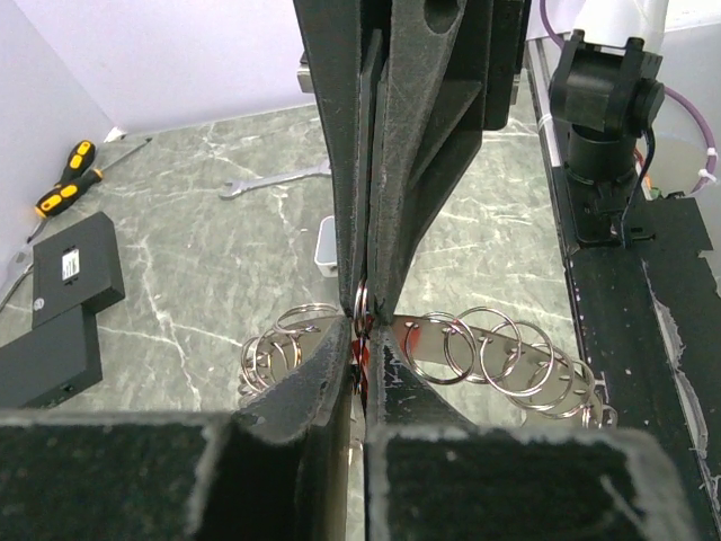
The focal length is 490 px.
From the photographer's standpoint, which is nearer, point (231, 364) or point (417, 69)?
point (417, 69)

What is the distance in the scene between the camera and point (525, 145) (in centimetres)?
56.4

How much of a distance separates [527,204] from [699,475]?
28.9 cm

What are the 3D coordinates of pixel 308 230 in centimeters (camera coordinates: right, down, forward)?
(-6.0, -4.7, 57.6)

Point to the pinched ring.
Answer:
(363, 306)

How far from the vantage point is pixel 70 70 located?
811mm

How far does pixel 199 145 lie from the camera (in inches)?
29.84

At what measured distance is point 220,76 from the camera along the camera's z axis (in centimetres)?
79.1

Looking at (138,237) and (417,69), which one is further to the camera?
(138,237)

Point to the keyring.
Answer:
(496, 344)

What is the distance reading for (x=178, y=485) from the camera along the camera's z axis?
32mm

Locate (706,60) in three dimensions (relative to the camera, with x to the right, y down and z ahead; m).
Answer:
(0.417, -0.253, 0.560)

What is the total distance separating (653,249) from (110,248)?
0.618 m

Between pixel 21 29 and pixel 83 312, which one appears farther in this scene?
pixel 21 29

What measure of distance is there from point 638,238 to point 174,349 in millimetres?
476

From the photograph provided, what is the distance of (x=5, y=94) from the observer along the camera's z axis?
0.707 metres

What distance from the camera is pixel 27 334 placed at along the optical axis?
1.842 feet

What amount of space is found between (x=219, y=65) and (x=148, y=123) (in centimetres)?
19.6

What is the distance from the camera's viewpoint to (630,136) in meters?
0.430

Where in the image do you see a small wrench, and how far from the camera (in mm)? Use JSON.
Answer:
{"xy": [274, 182], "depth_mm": 649}
